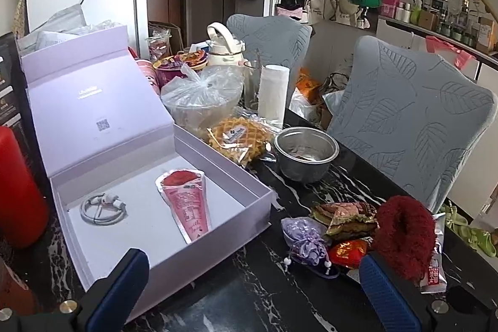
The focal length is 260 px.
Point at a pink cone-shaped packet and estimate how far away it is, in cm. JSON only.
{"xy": [187, 205], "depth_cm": 32.5}
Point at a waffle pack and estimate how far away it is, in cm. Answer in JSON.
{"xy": [238, 138], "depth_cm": 40.0}
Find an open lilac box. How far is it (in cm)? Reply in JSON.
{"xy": [240, 224], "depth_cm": 27.3}
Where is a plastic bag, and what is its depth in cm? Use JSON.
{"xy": [206, 93], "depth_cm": 41.2}
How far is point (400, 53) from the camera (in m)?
0.581
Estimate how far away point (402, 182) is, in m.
0.573
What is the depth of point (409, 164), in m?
0.560
